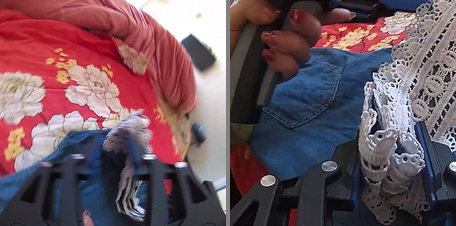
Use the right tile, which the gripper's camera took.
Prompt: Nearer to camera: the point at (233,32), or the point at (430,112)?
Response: the point at (430,112)

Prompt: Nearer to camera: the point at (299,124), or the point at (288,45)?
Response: the point at (288,45)

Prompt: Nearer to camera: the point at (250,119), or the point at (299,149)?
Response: the point at (250,119)

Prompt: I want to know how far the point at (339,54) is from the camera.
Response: around 0.274 m

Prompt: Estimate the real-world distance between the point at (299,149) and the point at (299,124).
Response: around 0.037 m

